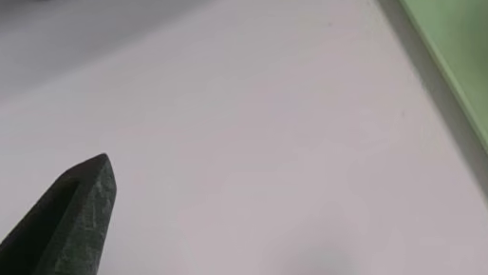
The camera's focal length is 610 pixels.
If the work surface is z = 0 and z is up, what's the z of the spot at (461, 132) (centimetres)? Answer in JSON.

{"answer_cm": 0.0}

